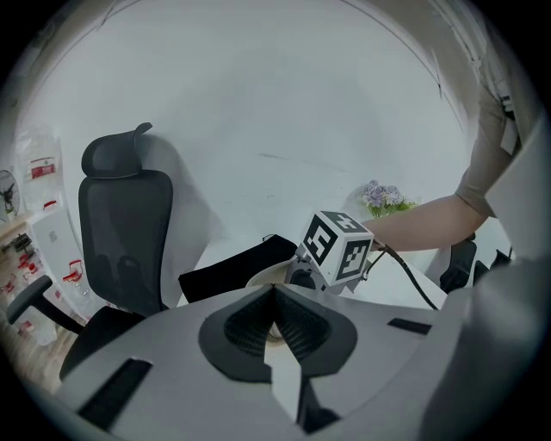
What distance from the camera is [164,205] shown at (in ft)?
0.90

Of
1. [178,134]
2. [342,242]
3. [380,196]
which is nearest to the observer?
[342,242]

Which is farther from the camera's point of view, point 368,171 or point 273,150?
point 368,171

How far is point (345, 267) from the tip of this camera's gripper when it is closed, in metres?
0.08

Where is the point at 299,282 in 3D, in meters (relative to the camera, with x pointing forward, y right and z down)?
(0.230, 0.046, 0.119)

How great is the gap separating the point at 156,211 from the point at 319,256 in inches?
15.32

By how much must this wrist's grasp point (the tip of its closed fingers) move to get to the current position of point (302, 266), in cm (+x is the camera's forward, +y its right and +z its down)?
(11.4, 4.2, 3.1)

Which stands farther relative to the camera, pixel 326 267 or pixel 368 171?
pixel 368 171

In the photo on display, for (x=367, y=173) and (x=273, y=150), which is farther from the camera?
(x=367, y=173)

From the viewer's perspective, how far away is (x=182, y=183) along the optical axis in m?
0.39

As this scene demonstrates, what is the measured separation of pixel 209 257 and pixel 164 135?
0.44m

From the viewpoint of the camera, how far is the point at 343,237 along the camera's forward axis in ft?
0.42

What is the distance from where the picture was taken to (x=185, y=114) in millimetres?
303

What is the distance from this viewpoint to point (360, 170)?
0.46 m

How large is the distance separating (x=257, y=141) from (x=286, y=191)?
195 millimetres

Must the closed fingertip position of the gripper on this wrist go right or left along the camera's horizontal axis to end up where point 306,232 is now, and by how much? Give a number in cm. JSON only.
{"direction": "right", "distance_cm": 3.9}

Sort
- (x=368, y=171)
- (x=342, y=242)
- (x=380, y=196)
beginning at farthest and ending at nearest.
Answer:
(x=368, y=171)
(x=380, y=196)
(x=342, y=242)

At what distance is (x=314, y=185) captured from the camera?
465 mm

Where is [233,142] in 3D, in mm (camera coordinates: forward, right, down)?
(370, -132, -248)

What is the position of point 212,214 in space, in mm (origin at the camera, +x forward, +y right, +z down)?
(452, -231, -19)

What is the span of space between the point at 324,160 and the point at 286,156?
143 millimetres

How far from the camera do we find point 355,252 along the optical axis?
13.9cm

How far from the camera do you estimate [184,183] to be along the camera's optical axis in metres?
0.39

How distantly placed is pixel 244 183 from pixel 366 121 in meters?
0.55

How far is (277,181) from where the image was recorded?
17.36 inches

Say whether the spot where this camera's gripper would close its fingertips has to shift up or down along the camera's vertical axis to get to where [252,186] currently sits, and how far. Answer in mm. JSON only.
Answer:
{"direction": "up", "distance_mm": 169}

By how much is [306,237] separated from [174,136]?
505 mm
